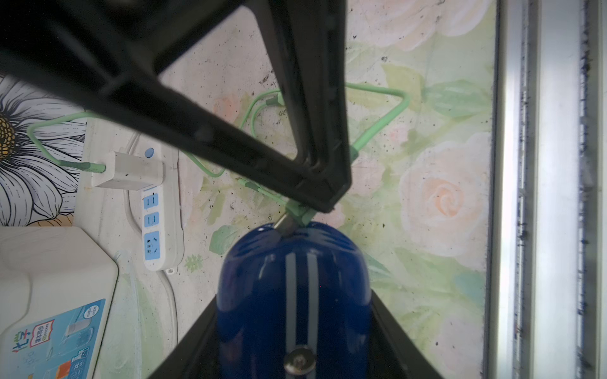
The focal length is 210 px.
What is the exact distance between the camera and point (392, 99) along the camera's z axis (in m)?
0.196

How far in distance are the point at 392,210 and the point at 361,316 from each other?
13.3cm

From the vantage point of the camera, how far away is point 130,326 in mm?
343

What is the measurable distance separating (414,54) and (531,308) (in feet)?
0.663

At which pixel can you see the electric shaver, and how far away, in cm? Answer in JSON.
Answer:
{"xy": [291, 273], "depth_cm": 6.5}

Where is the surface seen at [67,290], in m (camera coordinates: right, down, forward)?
(-0.328, 0.143, 0.303)

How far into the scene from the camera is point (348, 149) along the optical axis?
0.066 meters

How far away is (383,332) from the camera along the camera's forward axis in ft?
0.232

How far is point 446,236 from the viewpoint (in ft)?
0.553

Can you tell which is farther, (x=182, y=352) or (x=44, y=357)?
(x=44, y=357)

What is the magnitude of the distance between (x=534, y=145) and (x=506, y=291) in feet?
0.326

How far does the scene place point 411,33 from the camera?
19.5cm

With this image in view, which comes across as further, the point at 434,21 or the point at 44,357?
the point at 44,357

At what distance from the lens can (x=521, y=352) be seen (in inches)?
5.70

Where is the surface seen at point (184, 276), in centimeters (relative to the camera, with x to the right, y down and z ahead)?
(-15.7, 12.2, 29.7)

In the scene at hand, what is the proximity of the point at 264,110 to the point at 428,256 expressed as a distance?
0.723 ft

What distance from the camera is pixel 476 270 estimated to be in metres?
0.159

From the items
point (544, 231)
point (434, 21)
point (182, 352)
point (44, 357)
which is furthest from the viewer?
point (44, 357)
